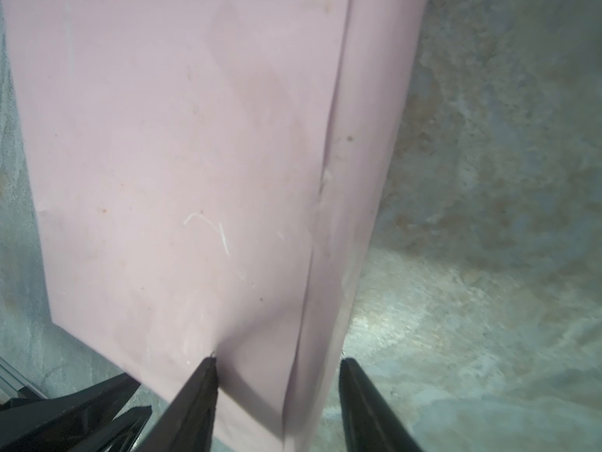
How much should the hand move in the plane at right angles to the fingers to point right at the creased pale pink wrapping paper at (206, 180) in cm?
Answer: 2.4 to the left, 6.3 up
How far forward must the end effector still travel before its fingertips draw level with the creased pale pink wrapping paper at (206, 180) in cm? Number only.
Answer: 1.3
